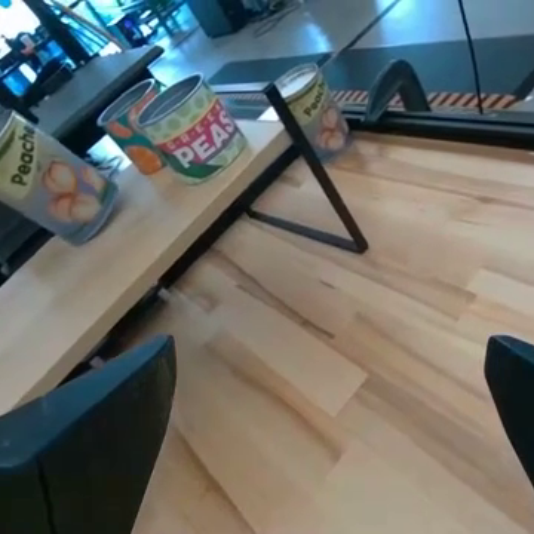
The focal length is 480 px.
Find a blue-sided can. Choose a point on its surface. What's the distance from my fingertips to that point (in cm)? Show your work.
Where the fingertips would meet: at (340, 352), depth ≈ 10.9 cm
Blue-sided can: at (301, 83), depth ≈ 54.3 cm
Ahead = object depth - fingertip depth = 54.3 - 10.9 = 43.4 cm
Right of the fingertips ≈ -0.1 cm
Down from the fingertips ≈ -23.0 cm
Straight-line distance = √(ahead² + right² + down²) = √(43.4² + (-0.1)² + (-23.0)²) = 49.1 cm
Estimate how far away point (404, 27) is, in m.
2.889
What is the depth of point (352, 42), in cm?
308.0
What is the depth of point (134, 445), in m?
0.084
